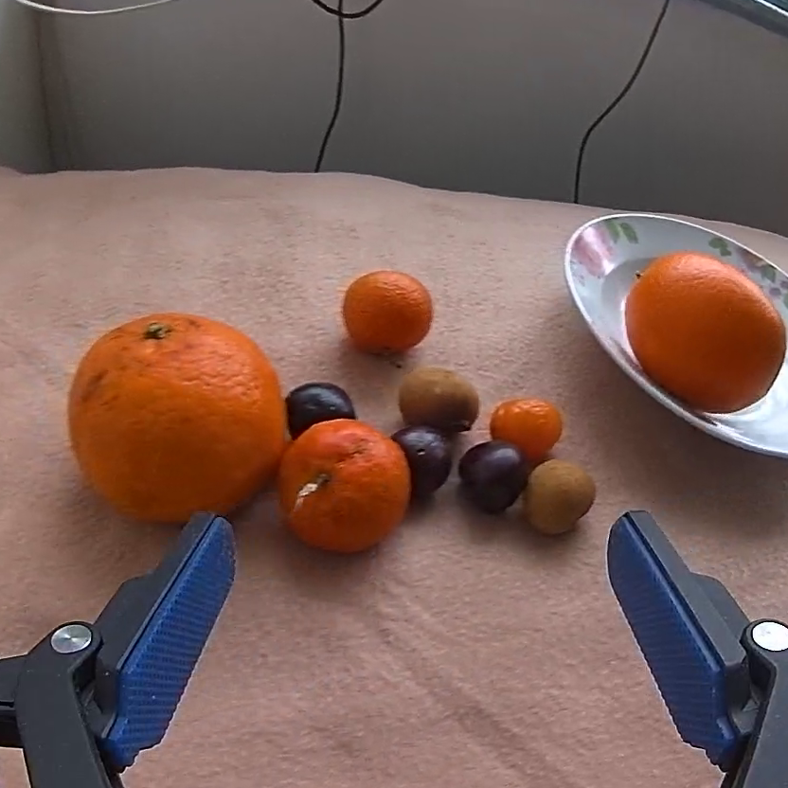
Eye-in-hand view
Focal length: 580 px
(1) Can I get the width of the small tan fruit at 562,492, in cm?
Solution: 2.6 cm
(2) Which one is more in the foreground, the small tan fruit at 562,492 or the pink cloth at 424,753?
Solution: the pink cloth
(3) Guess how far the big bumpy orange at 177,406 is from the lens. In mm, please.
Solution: 152 mm
